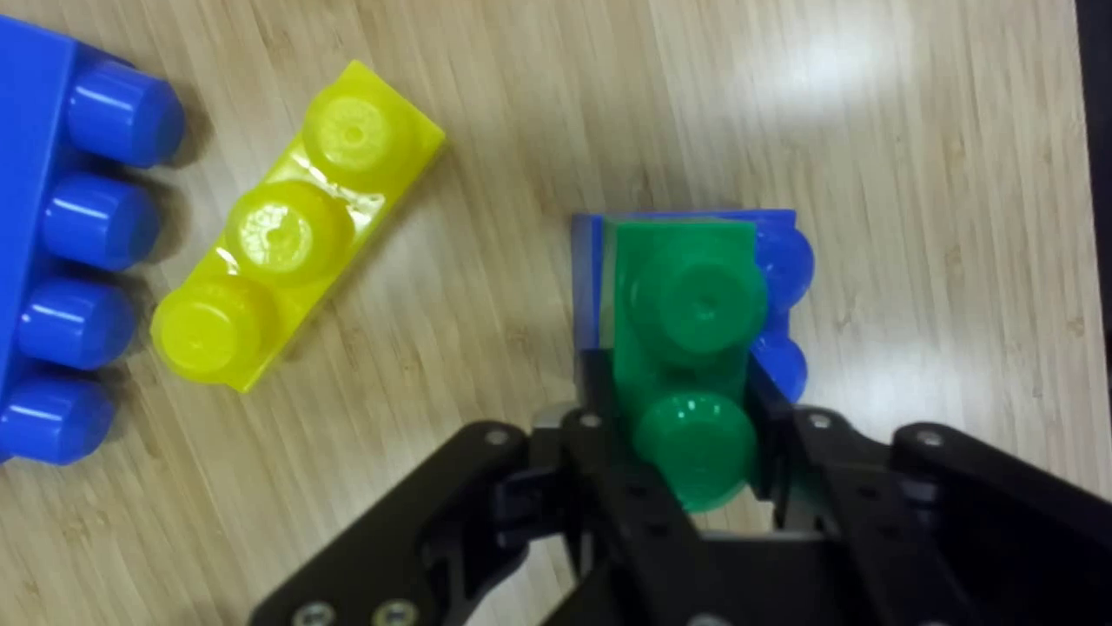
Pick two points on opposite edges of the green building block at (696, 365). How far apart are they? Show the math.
Actual size ≈ 2.9 cm
Edges: (612, 367), (747, 364)
Apparent size = √((747 − 612)² + (367 − 364)²) = 135 px
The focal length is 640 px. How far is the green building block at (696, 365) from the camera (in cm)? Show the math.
Distance = focal length × actual size / apparent size = 640 × 2.9 / 135 = 13.7 cm
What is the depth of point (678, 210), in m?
0.225
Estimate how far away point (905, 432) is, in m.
0.122
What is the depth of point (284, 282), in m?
0.164
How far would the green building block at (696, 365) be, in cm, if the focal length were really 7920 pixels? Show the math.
Distance = focal length × actual size / apparent size = 7920 × 2.9 / 135 = 170.1 cm
